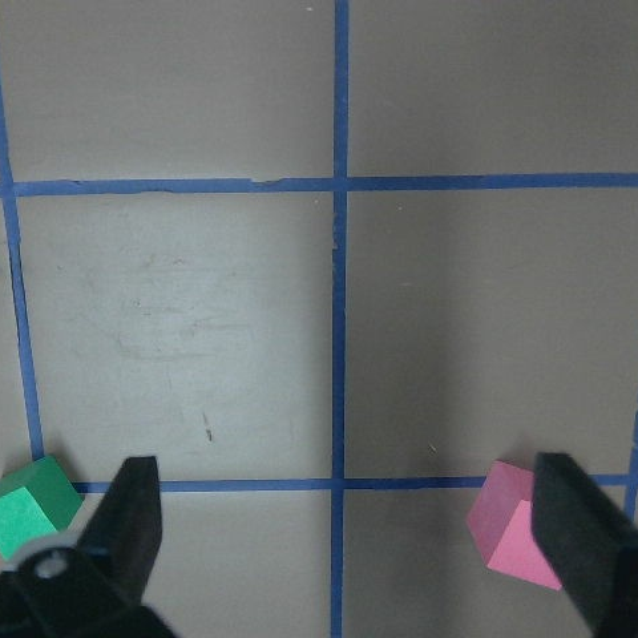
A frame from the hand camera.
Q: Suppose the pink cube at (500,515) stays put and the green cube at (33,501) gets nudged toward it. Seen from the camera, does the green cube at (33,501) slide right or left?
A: right
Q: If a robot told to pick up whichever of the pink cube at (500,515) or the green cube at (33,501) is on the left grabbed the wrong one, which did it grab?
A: the pink cube
